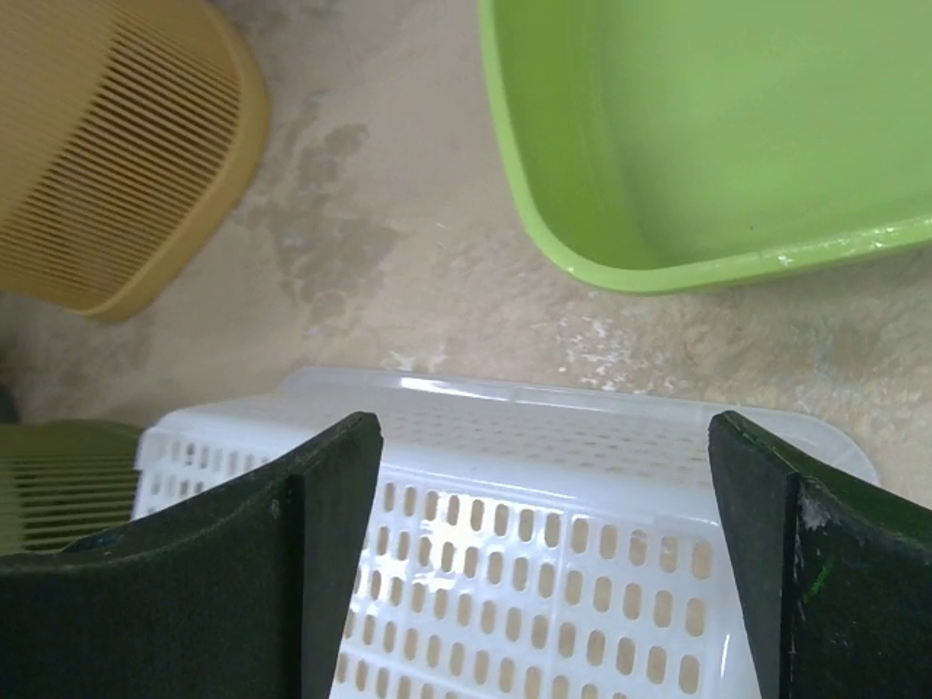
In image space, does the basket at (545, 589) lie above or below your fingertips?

below

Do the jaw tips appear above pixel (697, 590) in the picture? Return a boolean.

true

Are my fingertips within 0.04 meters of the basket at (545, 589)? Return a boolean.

false

